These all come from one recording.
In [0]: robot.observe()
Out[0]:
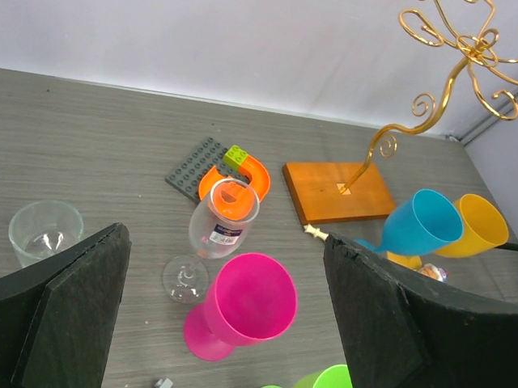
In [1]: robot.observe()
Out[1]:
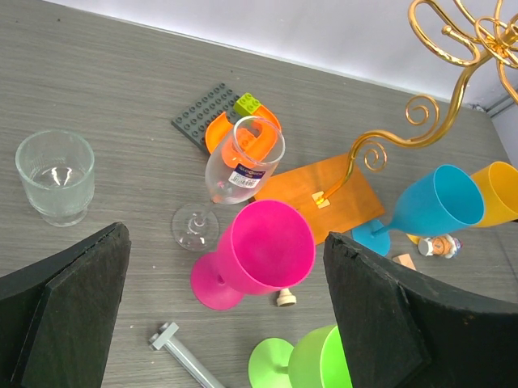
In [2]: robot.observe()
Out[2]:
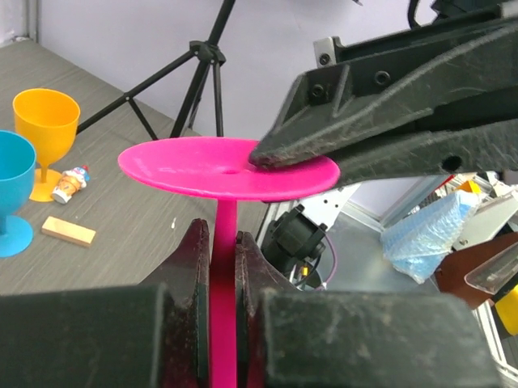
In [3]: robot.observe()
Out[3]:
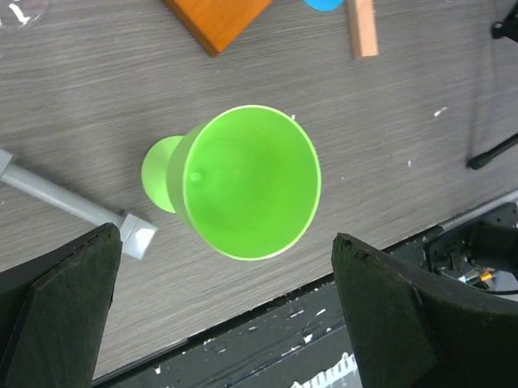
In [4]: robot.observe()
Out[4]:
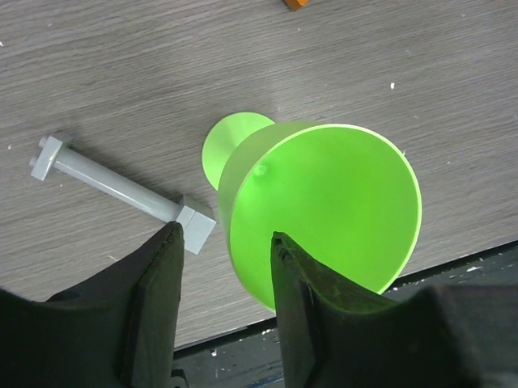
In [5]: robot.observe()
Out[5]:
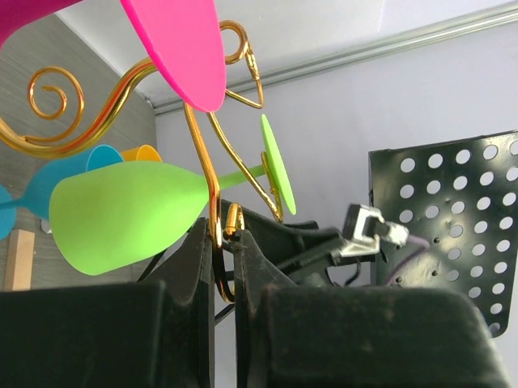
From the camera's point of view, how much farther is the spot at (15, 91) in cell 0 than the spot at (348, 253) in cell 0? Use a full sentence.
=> The extra depth of the spot at (15, 91) in cell 0 over the spot at (348, 253) in cell 0 is 41.5 cm.
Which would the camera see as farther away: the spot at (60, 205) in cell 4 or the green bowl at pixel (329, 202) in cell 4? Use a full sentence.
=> Of the spot at (60, 205) in cell 4 and the green bowl at pixel (329, 202) in cell 4, the one farther from the camera is the spot at (60, 205) in cell 4.
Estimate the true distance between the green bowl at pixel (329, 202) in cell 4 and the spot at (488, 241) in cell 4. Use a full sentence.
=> Measured in 3D, the distance from the green bowl at pixel (329, 202) in cell 4 to the spot at (488, 241) in cell 4 is 27.9 cm.
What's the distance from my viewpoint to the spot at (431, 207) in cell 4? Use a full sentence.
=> The depth of the spot at (431, 207) in cell 4 is 35.3 cm.
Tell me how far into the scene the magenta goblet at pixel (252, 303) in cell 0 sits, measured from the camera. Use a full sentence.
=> The camera is separated from the magenta goblet at pixel (252, 303) in cell 0 by 39.9 cm.
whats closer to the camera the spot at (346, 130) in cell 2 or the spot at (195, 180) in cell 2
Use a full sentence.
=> Between the spot at (346, 130) in cell 2 and the spot at (195, 180) in cell 2, the one more in the foreground is the spot at (195, 180) in cell 2.
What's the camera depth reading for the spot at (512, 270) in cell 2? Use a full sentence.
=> From where the picture was taken, the spot at (512, 270) in cell 2 is about 76.7 cm away.
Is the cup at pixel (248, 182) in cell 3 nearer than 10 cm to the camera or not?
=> no
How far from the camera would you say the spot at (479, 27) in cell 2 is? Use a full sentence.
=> The spot at (479, 27) in cell 2 sits 14.6 cm from the camera.
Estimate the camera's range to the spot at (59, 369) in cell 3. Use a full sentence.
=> The range from the camera to the spot at (59, 369) in cell 3 is 9.1 cm.
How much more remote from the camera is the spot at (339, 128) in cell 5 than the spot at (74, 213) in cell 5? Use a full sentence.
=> The distance from the camera to the spot at (339, 128) in cell 5 exceeds that to the spot at (74, 213) in cell 5 by 60.5 cm.
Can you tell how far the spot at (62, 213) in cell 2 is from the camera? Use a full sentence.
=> The estimated depth of the spot at (62, 213) in cell 2 from the camera is 54.9 cm.
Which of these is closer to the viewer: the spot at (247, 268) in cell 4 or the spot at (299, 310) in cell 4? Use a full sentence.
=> Between the spot at (247, 268) in cell 4 and the spot at (299, 310) in cell 4, the one more in the foreground is the spot at (299, 310) in cell 4.
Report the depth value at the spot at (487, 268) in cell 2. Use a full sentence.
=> From where the picture was taken, the spot at (487, 268) in cell 2 is about 77.4 cm away.
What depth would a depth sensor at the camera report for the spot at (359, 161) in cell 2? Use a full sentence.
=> The depth of the spot at (359, 161) in cell 2 is 13.6 cm.
